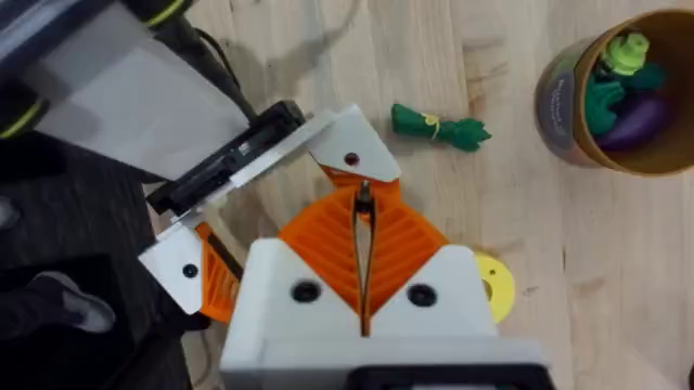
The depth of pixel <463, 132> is 40.4cm.
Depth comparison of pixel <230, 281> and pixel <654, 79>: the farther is pixel <654, 79>.
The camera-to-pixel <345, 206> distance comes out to 18.2cm.
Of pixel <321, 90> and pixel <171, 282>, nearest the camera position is pixel <171, 282>.
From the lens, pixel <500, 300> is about 44.4cm away.
